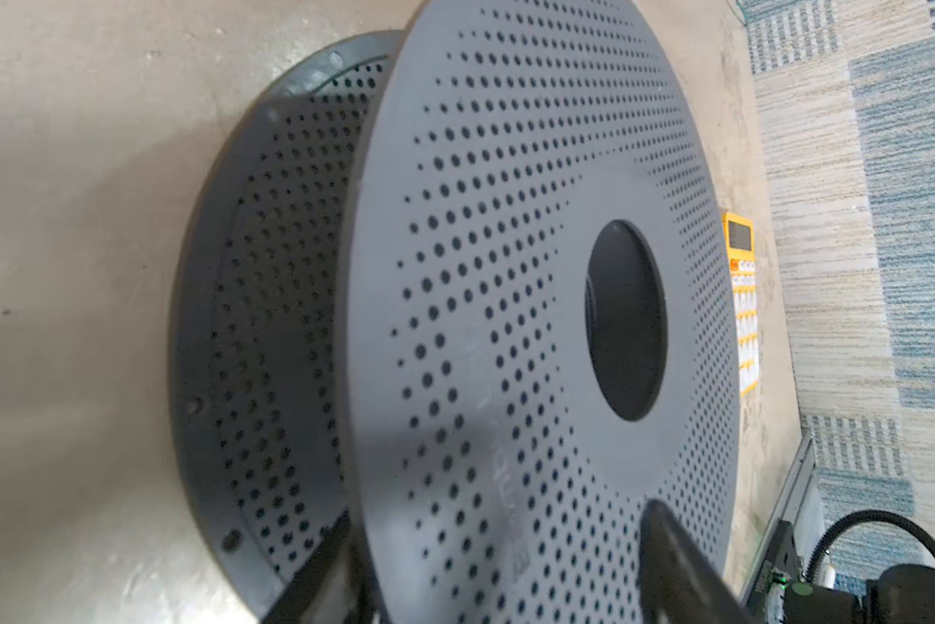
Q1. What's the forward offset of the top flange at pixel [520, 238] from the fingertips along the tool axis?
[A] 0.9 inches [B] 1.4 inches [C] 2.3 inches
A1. [B] 1.4 inches

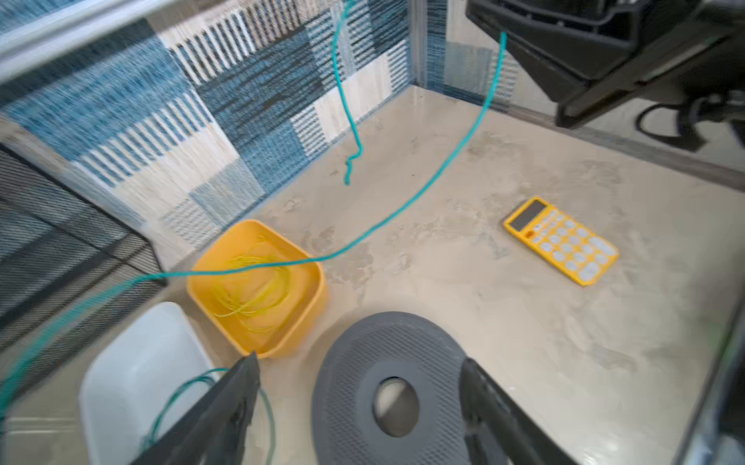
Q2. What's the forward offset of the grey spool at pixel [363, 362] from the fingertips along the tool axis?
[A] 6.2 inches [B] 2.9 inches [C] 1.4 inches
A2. [A] 6.2 inches

